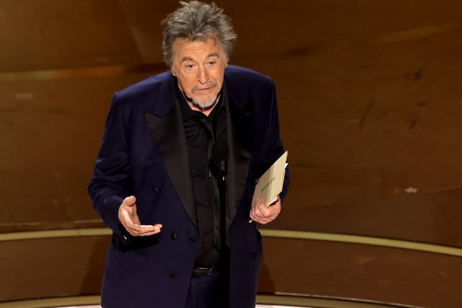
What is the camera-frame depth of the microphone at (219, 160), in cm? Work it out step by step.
Edge pixels: (220, 138), (219, 179)
Actual size parallel to the image plane ≈ 11.3 cm
Size in the image = √((220 − 219)² + (179 − 138)²) = 41 px
Focal length ≈ 5560 px
Depth = focal length × actual size ÷ size in the image = 5560 × 11.3 ÷ 41 = 1532.4 cm
